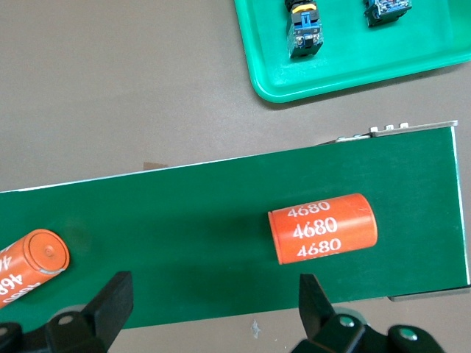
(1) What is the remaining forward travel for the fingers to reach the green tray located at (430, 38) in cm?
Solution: About 17.5 cm.
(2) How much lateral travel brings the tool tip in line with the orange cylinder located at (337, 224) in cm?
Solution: 8.7 cm right.
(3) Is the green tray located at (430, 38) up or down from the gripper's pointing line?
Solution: Up.
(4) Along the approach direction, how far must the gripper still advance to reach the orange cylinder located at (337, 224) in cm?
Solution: About 5.3 cm.
